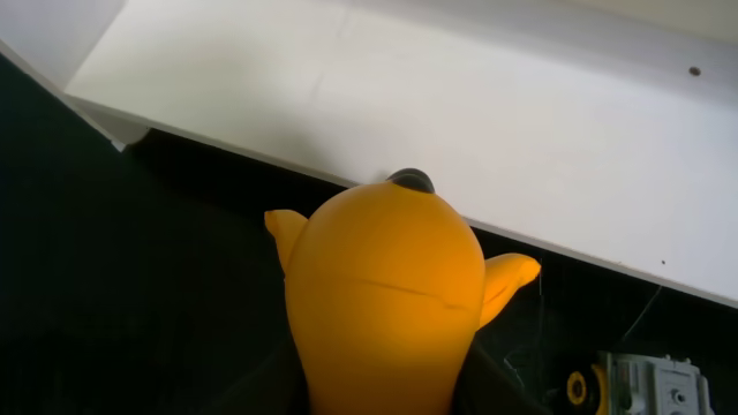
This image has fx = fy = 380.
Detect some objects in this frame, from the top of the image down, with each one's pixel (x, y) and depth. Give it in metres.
1. white shelf: [575, 130], 0.246 m
2. gray toy vehicle: [617, 384], 0.238 m

